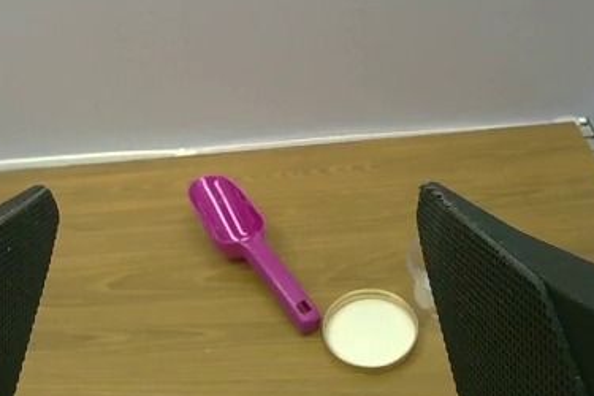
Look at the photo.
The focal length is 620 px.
[request] Measure the width of the round cream lid from the image. Measure in cm. Answer in JSON.
[reply] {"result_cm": 8.6}
[request] What's the camera depth reading for the round cream lid? Measure in cm. Answer in JSON.
[reply] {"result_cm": 57.0}
[request] So how far away from us is the magenta scoop in this picture? Measure in cm. Answer in JSON.
[reply] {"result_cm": 65.9}
